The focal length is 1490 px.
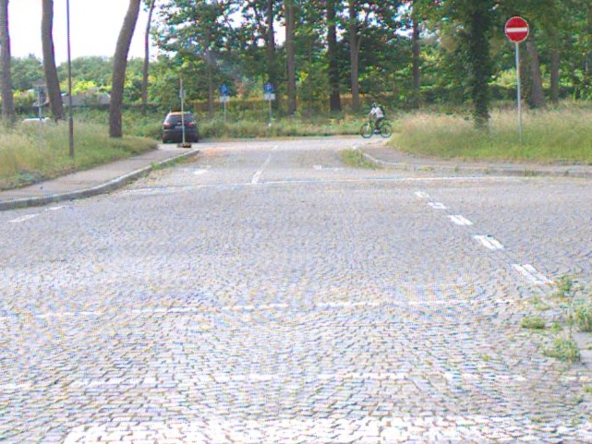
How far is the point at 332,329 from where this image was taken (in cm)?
1028

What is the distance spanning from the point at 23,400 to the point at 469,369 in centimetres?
255

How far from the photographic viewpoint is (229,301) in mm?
11802

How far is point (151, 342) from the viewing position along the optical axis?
9800mm

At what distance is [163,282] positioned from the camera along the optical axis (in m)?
13.3

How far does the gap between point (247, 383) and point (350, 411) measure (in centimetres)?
88

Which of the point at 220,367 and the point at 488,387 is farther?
the point at 220,367

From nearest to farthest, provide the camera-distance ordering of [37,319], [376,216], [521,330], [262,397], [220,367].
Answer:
[262,397]
[220,367]
[521,330]
[37,319]
[376,216]

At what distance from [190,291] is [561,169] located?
20454 millimetres

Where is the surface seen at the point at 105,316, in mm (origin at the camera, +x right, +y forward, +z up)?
(-1432, 11362, -674)

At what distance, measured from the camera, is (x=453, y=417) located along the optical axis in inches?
292

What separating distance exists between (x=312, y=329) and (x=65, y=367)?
75.1 inches

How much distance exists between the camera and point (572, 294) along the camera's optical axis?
1177cm

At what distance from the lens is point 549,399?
7795 millimetres

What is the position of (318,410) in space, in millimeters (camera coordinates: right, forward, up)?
(114, 7575, -897)

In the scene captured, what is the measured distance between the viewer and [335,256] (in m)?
15.0

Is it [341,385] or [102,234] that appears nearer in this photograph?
[341,385]

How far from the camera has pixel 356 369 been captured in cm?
873

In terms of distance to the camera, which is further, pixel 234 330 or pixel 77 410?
pixel 234 330

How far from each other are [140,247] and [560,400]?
929cm

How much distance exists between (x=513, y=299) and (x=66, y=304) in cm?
356

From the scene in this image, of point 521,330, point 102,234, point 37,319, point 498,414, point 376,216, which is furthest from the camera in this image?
point 376,216

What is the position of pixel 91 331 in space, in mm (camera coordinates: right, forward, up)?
(-1444, 10720, -737)
